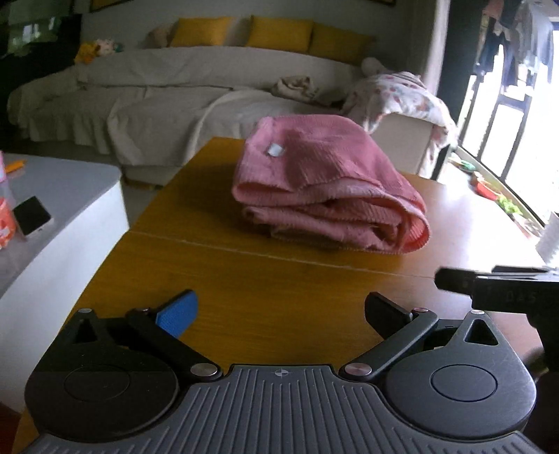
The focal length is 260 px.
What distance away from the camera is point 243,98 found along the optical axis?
103.8 cm

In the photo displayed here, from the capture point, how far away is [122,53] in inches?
51.89

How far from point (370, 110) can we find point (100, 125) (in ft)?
3.867

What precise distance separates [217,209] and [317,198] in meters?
0.101

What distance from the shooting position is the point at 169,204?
0.791 ft

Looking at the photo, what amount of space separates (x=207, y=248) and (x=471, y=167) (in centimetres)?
354.7

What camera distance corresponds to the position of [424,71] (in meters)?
0.902

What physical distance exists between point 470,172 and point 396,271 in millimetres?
3394

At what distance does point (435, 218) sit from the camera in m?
0.309

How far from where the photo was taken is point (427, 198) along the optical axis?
355 mm

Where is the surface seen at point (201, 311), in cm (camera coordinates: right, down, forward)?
(-4.9, 5.0, 15.5)

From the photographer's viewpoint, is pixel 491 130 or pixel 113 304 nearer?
pixel 113 304

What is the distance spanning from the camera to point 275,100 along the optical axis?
109.2cm

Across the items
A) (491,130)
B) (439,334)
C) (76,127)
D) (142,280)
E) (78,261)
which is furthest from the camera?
(491,130)

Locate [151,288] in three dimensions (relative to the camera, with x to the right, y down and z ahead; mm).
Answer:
(-88, 39, 160)

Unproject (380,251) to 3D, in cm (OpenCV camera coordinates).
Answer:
(9.2, 1.8, 22.7)

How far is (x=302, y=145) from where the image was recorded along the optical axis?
0.240 meters

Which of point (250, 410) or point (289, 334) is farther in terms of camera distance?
point (289, 334)

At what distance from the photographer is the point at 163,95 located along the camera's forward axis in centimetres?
108.2

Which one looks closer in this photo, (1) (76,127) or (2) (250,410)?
(2) (250,410)

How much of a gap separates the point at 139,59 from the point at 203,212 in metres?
1.840

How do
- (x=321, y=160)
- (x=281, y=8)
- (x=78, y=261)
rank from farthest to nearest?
(x=281, y=8)
(x=78, y=261)
(x=321, y=160)

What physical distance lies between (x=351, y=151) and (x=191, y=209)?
162 mm
